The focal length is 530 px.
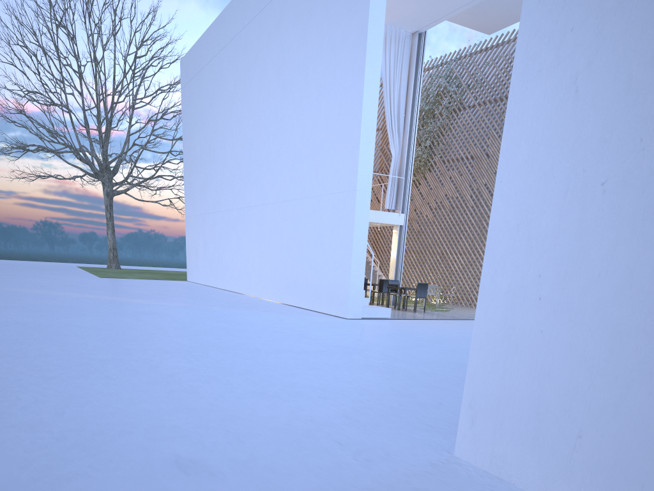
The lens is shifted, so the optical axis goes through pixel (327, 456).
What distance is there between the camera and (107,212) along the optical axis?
16.4m

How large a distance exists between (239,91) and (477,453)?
8971 mm

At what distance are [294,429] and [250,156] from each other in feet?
25.5

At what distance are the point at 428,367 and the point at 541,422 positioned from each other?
2.08 meters

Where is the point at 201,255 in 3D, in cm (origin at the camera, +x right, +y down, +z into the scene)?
(-268, -430, 1121)

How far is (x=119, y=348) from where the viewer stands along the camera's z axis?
3.54 m

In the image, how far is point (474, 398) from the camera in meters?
1.79

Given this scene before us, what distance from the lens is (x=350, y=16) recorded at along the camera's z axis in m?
5.51

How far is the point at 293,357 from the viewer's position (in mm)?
3637

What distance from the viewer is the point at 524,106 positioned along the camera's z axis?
148cm

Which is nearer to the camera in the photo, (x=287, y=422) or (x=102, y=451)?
(x=102, y=451)

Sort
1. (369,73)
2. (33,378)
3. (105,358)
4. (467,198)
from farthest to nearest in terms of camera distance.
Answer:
(467,198)
(369,73)
(105,358)
(33,378)

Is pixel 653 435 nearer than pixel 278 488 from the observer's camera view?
Yes

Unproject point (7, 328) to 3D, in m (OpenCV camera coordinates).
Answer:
(-2.49, -1.00, 4.09)

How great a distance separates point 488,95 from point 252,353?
7862 mm

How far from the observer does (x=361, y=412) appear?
7.82ft

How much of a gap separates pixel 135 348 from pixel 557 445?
2939mm

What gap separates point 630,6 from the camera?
1.21 metres

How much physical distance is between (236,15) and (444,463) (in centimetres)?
946

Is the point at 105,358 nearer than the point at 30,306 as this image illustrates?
Yes

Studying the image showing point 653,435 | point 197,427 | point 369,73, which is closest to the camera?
point 653,435

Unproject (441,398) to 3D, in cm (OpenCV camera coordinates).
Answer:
(59, -30, 273)

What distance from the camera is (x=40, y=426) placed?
195cm
